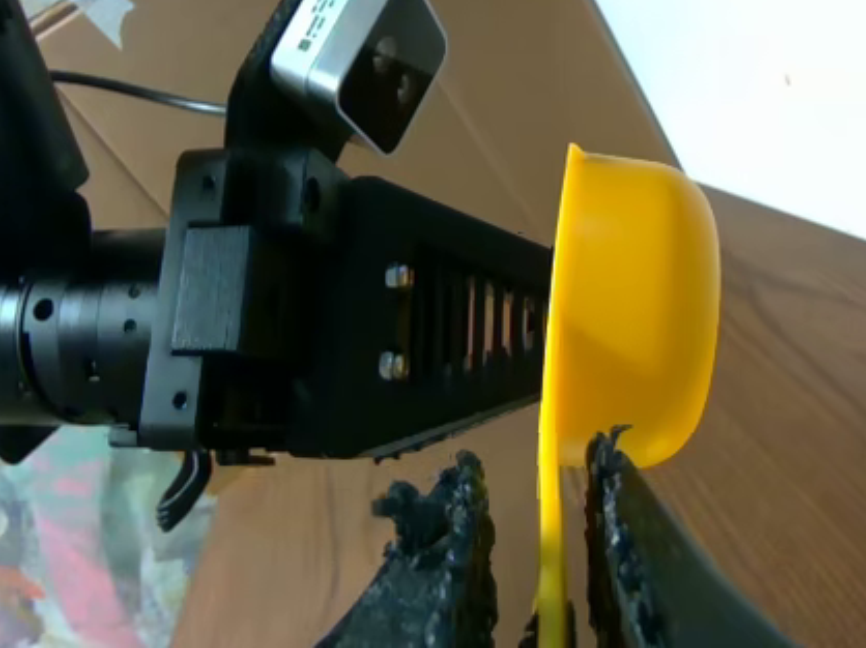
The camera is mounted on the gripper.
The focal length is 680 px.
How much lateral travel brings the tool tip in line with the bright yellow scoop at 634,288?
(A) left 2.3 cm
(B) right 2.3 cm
B

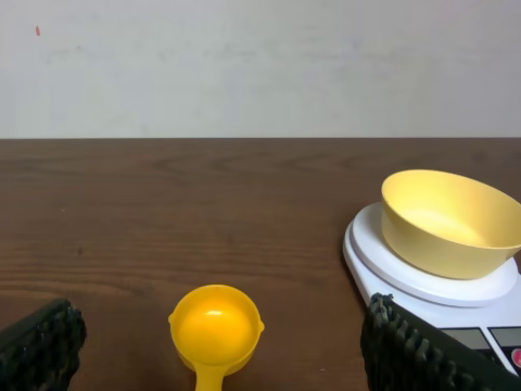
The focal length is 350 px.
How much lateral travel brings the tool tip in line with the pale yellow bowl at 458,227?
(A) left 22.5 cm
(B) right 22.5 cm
B

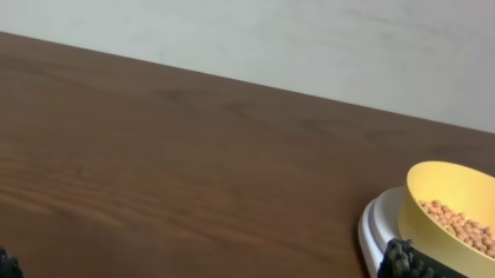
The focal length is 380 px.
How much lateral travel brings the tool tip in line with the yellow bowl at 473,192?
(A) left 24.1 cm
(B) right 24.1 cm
B

